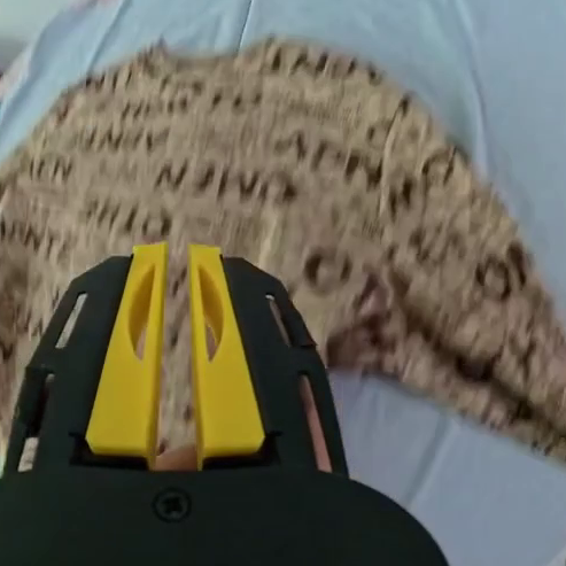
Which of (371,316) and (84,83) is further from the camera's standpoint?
(84,83)

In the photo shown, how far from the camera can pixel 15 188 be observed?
1.221ft

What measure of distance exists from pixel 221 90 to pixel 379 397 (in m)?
0.387

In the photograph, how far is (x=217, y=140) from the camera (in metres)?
0.347

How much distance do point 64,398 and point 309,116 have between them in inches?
13.94

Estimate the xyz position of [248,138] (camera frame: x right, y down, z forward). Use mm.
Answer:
(-32, -163, 341)

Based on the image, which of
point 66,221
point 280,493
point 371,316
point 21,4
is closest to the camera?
point 280,493

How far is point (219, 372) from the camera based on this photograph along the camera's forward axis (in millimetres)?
74

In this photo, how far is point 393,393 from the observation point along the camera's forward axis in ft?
0.905

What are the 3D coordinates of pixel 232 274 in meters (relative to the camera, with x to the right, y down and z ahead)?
(-0.016, -0.003, 0.102)

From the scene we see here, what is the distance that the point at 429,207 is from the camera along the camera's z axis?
11.09 inches

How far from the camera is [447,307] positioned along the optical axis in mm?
254

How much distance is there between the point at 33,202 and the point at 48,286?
0.146 m

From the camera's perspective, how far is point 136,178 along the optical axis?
35.5 cm

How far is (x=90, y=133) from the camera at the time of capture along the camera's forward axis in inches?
15.21

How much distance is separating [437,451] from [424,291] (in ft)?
0.465

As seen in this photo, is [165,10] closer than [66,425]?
No

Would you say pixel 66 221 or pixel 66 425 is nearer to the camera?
pixel 66 425

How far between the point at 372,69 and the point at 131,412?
14.99 inches

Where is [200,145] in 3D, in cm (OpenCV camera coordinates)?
(-9.1, -16.4, 34.9)

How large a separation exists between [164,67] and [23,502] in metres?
0.517

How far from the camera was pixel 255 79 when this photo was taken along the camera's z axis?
0.353m

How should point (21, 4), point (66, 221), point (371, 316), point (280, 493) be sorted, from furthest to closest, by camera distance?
point (21, 4) > point (66, 221) > point (371, 316) > point (280, 493)
